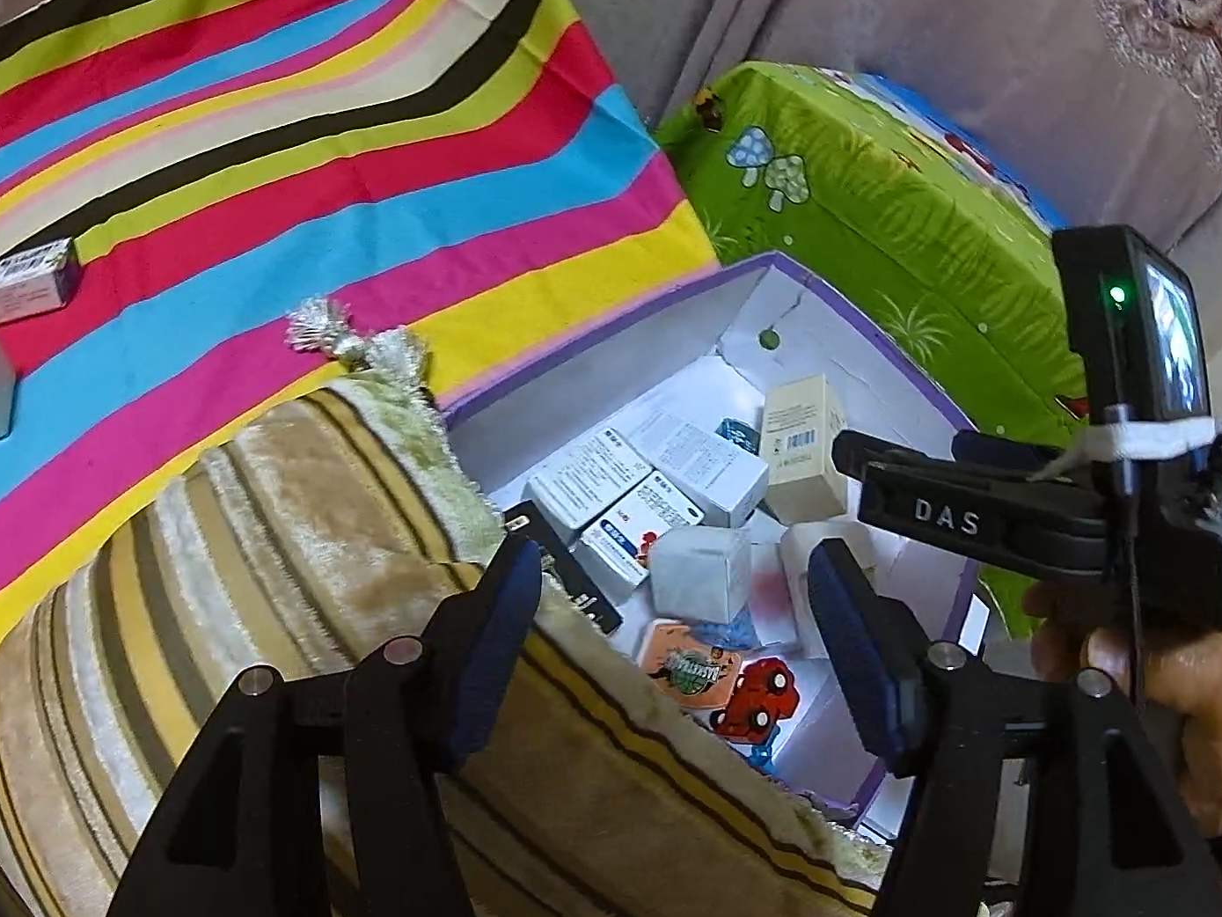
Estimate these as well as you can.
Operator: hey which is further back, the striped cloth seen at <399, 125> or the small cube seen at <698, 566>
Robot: the striped cloth
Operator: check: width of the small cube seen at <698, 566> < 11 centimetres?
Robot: yes
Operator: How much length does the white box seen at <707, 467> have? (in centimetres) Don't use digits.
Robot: nine centimetres
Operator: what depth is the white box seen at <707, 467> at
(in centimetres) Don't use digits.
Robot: thirty-two centimetres
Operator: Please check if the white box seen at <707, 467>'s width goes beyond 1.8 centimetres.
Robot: yes
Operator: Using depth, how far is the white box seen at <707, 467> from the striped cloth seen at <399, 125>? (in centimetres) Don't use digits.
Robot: thirty-five centimetres
